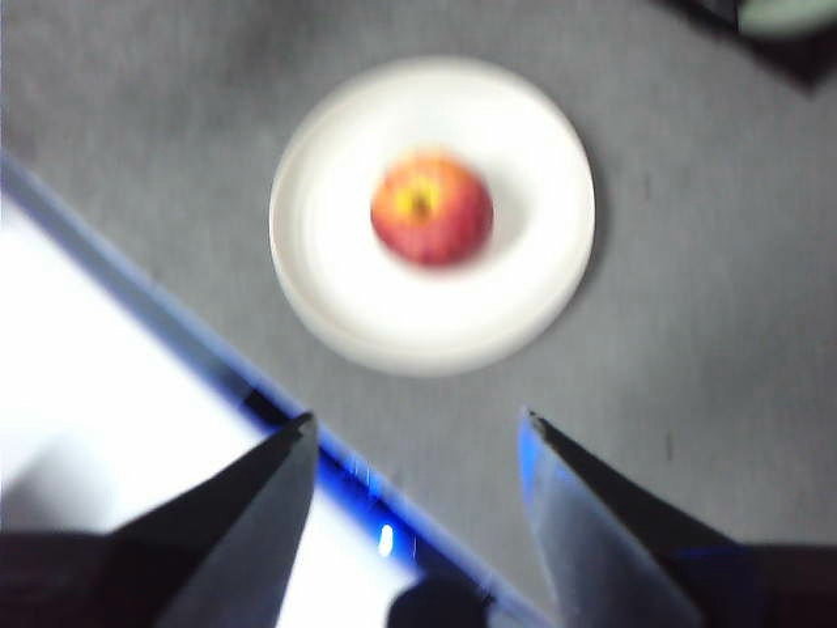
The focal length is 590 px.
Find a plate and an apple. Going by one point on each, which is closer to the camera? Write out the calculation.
Plate: at (399, 317), depth ≈ 37.0 cm
Apple: at (432, 203), depth ≈ 31.7 cm
Depths: 31.7 < 37.0
Closer: apple
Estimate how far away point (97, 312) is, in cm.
40.0
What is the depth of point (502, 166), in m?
0.380
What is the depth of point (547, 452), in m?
0.109
